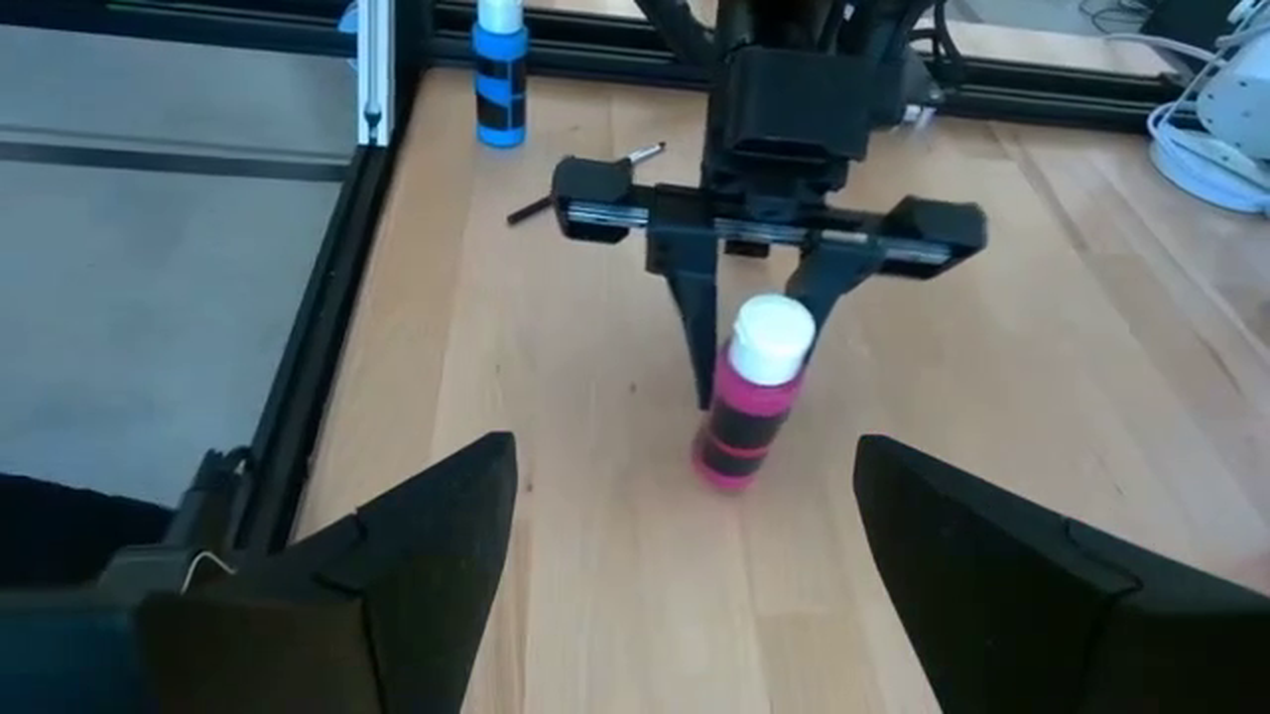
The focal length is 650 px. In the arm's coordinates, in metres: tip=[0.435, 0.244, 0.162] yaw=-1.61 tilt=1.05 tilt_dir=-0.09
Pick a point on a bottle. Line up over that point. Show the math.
Bottle: pixel (761, 365)
Spot straight below the gripper: (616, 693)
Offset right in the picture ≈ 0.042 m
Offset up in the picture ≈ 0.085 m
Picture right, in the arm's axes = (cos(yaw), sin(yaw)) = (cos(-1.61), sin(-1.61)) = (-0.039, -0.999)
Picture up, in the arm's axes = (-sin(yaw), cos(yaw)) = (0.999, -0.039)
Move = offset right · picture right + offset up · picture up = 0.042 · (-0.039, -0.999) + 0.085 · (0.999, -0.039) = (0.083, -0.045) m
New position = tip + move = (0.435, 0.244) + (0.083, -0.045) = (0.518, 0.199) m
Distance to move = √(0.083² + (-0.045)²) = 0.094 m
Lined up already (within 0.02 m)? 0.094 ≥ 0.02, so no
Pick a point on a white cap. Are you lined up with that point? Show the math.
White cap: pixel (774, 330)
Spot straight below the gripper: (616, 693)
Offset right in the picture ≈ 0.045 m
Offset up in the picture ≈ 0.093 m
Picture right, in the arm's axes = (cos(yaw), sin(yaw)) = (cos(-1.61), sin(-1.61)) = (-0.039, -0.999)
Picture up, in the arm's axes = (-sin(yaw), cos(yaw)) = (0.999, -0.039)
Move = offset right · picture right + offset up · picture up = 0.045 · (-0.039, -0.999) + 0.093 · (0.999, -0.039) = (0.091, -0.049) m
New position = tip + move = (0.435, 0.244) + (0.091, -0.049) = (0.526, 0.195) m
Distance to move = √(0.091² + (-0.049)²) = 0.103 m
Lined up (within 0.02 m)? 0.103 ≥ 0.02, so no
